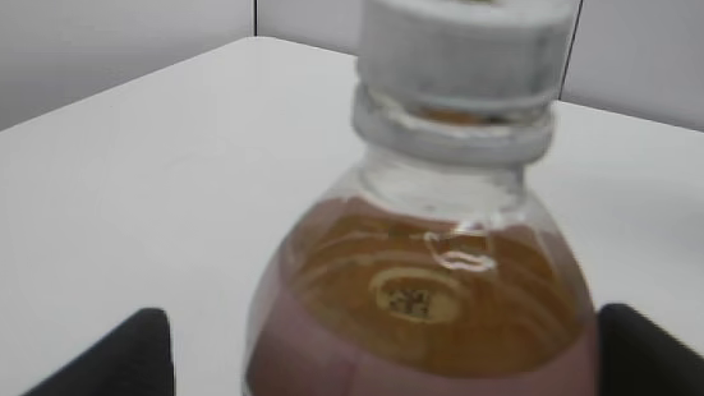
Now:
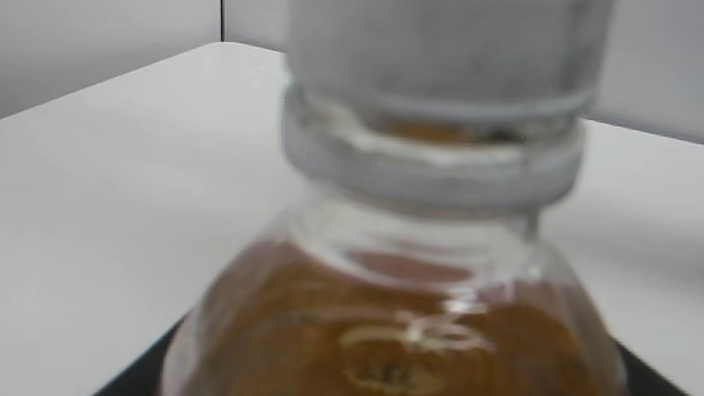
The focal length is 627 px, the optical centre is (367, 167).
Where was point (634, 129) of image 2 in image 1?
[652, 119]
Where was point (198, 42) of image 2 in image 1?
[234, 37]
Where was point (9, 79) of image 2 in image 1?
[68, 71]
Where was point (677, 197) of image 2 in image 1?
[690, 183]
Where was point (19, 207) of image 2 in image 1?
[86, 184]
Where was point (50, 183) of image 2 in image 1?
[111, 164]
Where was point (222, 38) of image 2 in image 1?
[256, 33]
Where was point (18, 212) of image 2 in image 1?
[85, 189]
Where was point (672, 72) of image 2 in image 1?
[689, 64]
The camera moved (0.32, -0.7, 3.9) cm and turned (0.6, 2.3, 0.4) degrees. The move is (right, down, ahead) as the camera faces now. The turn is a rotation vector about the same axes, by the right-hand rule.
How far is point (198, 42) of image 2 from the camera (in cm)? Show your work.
In image 1: (234, 37)
Lens distortion: small
With the camera's turn undone = (234, 37) rotated by (-0.6, -2.3, -0.4) degrees = (207, 44)
Parallax in x = 207 - 198 = 9 px, too small to triangulate
Estimated depth ≈ 74.9 cm
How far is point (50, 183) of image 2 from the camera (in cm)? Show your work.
In image 1: (111, 164)
Lens distortion: small
With the camera's turn undone = (111, 164) rotated by (-0.6, -2.3, -0.4) degrees = (81, 172)
Parallax in x = 81 - 50 = 31 px
Pixels from centre = 81 - 367 = -286 px
Depth = (focal length * move right - pixels from centre * move ahead) / parallax = (627 * 0.32 - (-286) * 3.9) / 31 = (200.64 - (-1115.4)) / 31 = 1316.04 / 31 = 42.5 cm
